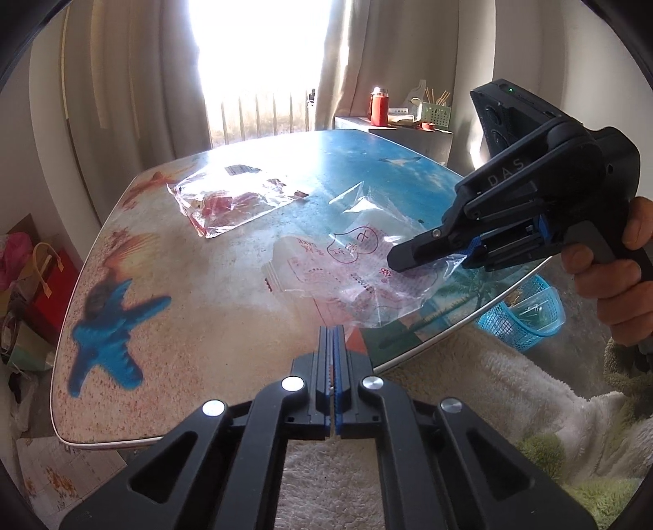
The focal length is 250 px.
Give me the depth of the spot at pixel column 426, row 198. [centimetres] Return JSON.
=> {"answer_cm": 30.2}
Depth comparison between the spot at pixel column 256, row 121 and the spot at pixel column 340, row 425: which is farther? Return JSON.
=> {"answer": "spot at pixel column 256, row 121"}
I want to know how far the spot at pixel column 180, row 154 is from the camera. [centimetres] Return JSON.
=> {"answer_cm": 89.4}
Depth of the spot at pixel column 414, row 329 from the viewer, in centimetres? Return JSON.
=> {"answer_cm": 16.1}
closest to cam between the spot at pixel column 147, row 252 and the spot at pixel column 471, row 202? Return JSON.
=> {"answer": "spot at pixel column 471, row 202"}
